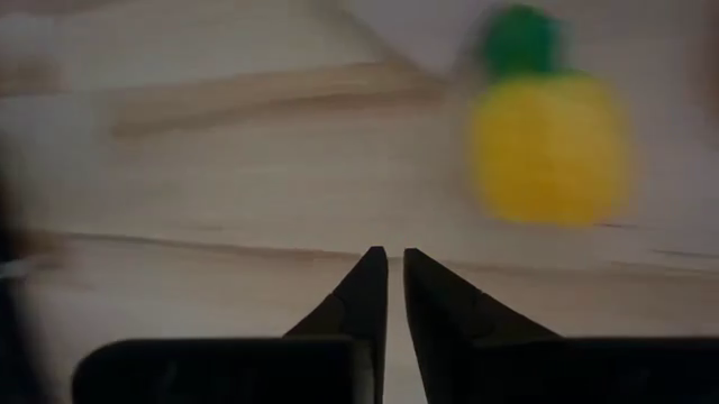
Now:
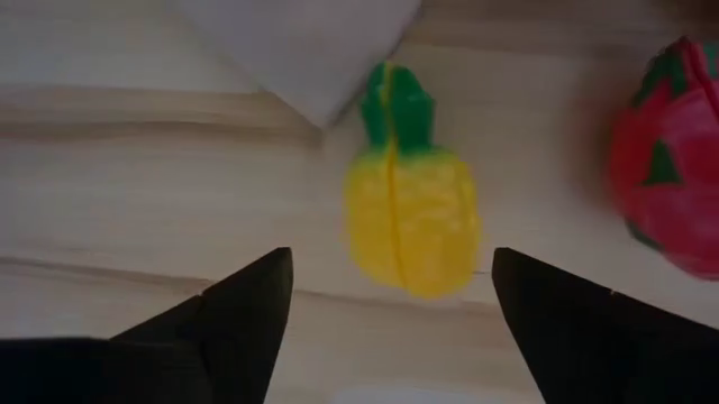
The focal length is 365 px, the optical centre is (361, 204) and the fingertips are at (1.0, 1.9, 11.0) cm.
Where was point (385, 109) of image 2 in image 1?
[514, 37]
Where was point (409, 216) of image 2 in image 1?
[558, 141]
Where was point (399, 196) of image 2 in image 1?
[544, 119]
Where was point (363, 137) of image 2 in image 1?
[487, 76]
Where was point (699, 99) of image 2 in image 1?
out of view
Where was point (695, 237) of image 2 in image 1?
out of view
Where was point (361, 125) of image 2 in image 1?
[482, 67]
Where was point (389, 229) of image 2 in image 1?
[536, 158]
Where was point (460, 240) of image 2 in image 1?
[614, 168]
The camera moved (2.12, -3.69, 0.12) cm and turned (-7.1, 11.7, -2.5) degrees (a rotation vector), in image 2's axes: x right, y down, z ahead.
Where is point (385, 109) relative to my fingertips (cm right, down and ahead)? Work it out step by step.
Same point in image 1: (514, 37)
Lens distortion: small
Corrected for the turn = (514, 37) rotated by (7.1, -11.7, 2.5) degrees = (447, -3)
Shift in y = -3 − 109 = -112 px
Pixels from centre = -3 − 204 = -207 px
Depth = (focal length × move down − pixels from centre × move ahead) / shift = (365 × (-3.69) − (-207) × 0.12) / (-112) = (-1346.85 − (-24.84)) / (-112) = -1322.01 / (-112) = 11.8 cm
Right of the camera = (x − centre x) × depth / focal length = (385 − 361) × 11.8 / 365 = 0.8 cm
Down from the camera = (y − centre y) × depth / focal length = (109 − 204) × 11.8 / 365 = -3.1 cm
From the fingertips = (right, down, depth) − fingertips = (0.8, -3.1, 11.8) − (1.0, 1.9, 11.0) = (-0.2, -5.0, 0.8) cm
Would the fingertips close on that exact spot? no
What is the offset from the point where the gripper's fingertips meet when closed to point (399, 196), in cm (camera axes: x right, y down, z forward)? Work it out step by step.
Same point in image 1: (544, 119)
Lens distortion: small
Corrected for the turn = (544, 119) rotated by (7.1, -11.7, 2.5) degrees = (467, 85)
Shift in y = 85 − 196 = -111 px
Pixels from centre = 85 − 204 = -119 px
Depth = (focal length × move down − pixels from centre × move ahead) / shift = (365 × (-3.69) − (-119) × 0.12) / (-111) = (-1346.85 − (-14.28)) / (-111) = -1332.57 / (-111) = 12.0 cm
Right of the camera = (x − centre x) × depth / focal length = (399 − 361) × 12.0 / 365 = 1.2 cm
Down from the camera = (y − centre y) × depth / focal length = (196 − 204) × 12.0 / 365 = -0.3 cm
From the fingertips = (right, down, depth) − fingertips = (1.2, -0.3, 12.0) − (1.0, 1.9, 11.0) = (0.2, -2.2, 1.0) cm
Would the fingertips close on that exact spot? no
